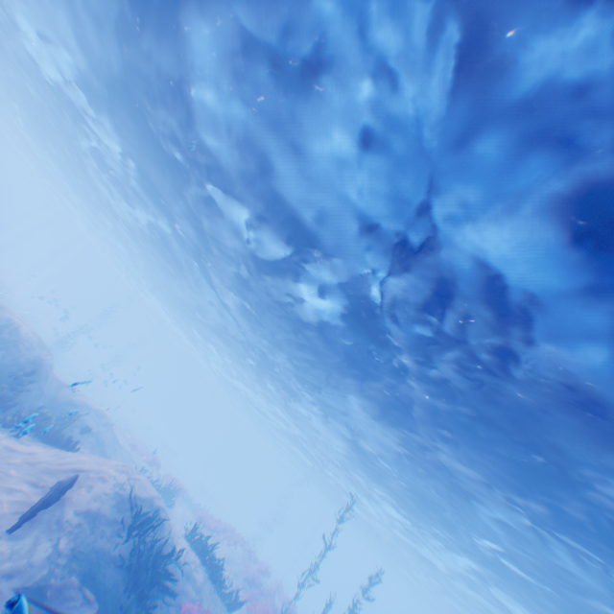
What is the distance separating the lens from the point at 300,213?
1089 cm

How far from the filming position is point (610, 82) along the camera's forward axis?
438 cm

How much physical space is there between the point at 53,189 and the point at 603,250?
6890cm

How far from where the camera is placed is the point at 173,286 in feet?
109

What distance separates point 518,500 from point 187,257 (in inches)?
935

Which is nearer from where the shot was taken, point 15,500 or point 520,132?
point 520,132

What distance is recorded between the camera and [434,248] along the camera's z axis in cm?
804

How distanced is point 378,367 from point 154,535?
10101 millimetres

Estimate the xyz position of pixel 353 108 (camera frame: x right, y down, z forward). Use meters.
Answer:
(1.09, -4.66, 7.21)

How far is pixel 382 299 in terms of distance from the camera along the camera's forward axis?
10727 mm

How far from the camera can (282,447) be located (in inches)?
2062

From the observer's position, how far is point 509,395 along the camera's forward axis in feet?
30.8

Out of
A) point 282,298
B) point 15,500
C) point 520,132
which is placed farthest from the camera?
point 282,298

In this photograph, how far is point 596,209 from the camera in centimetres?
533

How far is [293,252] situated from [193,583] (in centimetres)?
1313

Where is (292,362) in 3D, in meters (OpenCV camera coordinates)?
(-1.04, 3.86, 21.47)

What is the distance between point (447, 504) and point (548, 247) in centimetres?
1762

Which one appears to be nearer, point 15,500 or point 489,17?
point 489,17

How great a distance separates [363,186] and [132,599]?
484 inches

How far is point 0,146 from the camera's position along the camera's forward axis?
67.1 m

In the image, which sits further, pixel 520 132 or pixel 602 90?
pixel 520 132

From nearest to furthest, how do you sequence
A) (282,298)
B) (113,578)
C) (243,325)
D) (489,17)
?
(489,17) < (113,578) < (282,298) < (243,325)

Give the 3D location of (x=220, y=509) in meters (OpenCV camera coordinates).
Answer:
(-13.30, 31.08, 47.03)
